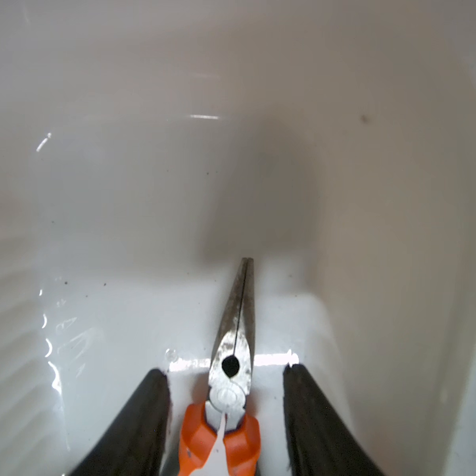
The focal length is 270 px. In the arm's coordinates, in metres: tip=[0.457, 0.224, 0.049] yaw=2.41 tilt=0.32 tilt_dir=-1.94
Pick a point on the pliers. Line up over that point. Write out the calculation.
Pliers: at (232, 350)
Going straight down, the gripper lands at: (225, 355)
Gap right in the image ≈ 0.004 m
Gap up in the image ≈ 0.002 m
Image right, in the arm's axes = (cos(yaw), sin(yaw)) = (cos(2.41), sin(2.41)) = (-0.744, 0.668)
Image up, in the arm's axes = (-sin(yaw), cos(yaw)) = (-0.668, -0.744)
Move = gap right · image right + gap up · image up = 0.004 · (-0.744, 0.668) + 0.002 · (-0.668, -0.744) = (-0.004, 0.001) m
Target = tip + move = (0.457, 0.224) + (-0.004, 0.001) = (0.453, 0.225) m
Distance to move = √((-0.004)² + 0.001²) = 0.004 m
Already lined up (within 0.02 m)? 0.004 < 0.02, so yes
